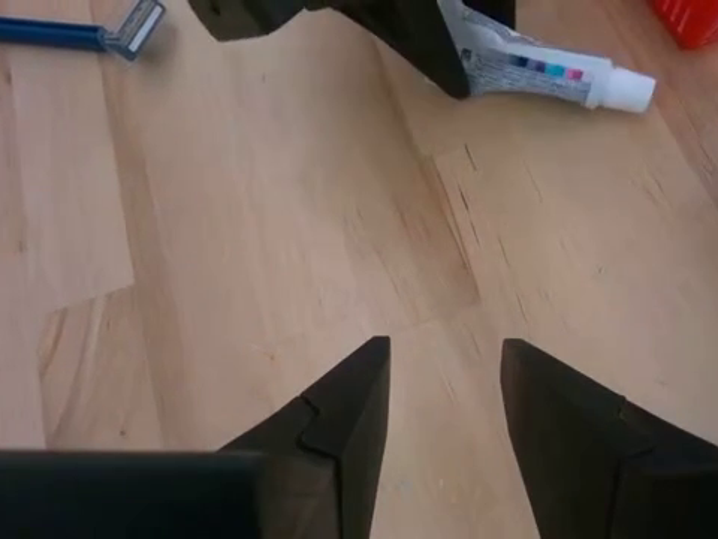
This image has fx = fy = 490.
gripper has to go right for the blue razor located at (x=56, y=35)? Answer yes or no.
No
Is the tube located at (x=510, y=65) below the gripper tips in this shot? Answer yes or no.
No
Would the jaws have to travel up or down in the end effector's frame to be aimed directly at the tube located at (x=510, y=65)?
Up
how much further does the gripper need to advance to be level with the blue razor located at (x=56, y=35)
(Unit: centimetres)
17.9 centimetres
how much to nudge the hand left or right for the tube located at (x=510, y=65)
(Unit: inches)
Right 1.4 inches
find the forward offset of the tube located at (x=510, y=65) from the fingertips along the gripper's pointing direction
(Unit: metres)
0.139 metres
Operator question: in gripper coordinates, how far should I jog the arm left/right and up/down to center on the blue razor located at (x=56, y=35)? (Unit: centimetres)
Left 19.3 centimetres; up 8.3 centimetres
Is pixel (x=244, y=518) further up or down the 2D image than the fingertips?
Down
